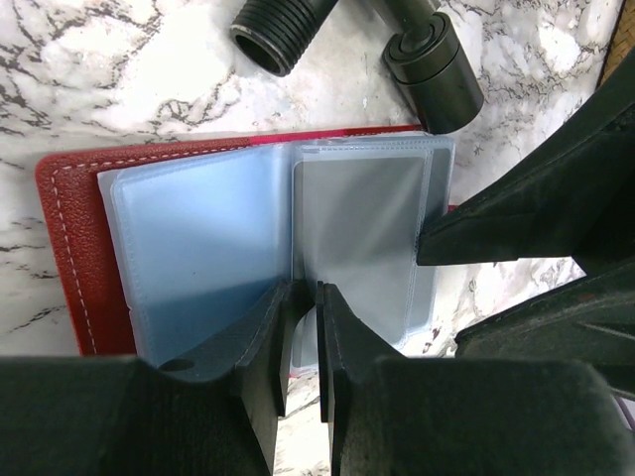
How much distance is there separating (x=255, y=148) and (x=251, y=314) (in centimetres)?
5.2

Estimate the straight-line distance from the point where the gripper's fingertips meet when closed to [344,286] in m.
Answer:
0.017

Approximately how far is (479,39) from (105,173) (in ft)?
0.617

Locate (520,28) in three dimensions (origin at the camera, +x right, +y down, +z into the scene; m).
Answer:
(0.114, -0.122, 0.219)

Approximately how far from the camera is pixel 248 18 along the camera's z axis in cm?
10.1

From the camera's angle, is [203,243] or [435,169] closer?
[203,243]

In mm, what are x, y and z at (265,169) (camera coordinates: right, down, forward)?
(-18, -24, 126)

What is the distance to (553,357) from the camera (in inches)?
5.12

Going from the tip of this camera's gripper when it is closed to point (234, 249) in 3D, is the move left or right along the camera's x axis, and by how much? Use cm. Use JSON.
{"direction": "left", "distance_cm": 2.1}

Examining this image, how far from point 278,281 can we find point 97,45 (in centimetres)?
8.8

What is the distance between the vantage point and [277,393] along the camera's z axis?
0.106 metres

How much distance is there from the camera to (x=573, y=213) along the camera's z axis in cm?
16.0

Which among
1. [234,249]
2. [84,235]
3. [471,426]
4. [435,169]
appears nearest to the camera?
[471,426]

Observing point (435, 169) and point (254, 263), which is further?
point (435, 169)

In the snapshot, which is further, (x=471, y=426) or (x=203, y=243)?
(x=203, y=243)

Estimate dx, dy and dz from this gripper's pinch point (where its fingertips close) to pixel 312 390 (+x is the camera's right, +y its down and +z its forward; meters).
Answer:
(0.002, 0.053, 0.039)

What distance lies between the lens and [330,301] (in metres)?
0.119

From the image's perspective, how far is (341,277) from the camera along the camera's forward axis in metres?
0.153

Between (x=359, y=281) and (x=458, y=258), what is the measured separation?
4.7cm

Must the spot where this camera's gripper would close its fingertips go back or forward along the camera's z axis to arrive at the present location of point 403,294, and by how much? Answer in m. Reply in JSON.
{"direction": "forward", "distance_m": 0.024}

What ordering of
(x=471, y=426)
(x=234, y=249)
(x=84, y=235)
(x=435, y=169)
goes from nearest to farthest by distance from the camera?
1. (x=471, y=426)
2. (x=84, y=235)
3. (x=234, y=249)
4. (x=435, y=169)

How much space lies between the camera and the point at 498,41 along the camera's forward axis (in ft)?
0.682

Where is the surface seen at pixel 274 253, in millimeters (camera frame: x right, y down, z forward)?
(-16, 4, 138)

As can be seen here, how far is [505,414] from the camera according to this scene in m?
0.031

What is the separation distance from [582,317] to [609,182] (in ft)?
0.223

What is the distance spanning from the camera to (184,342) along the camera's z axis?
119 millimetres

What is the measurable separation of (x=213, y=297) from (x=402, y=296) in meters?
0.086
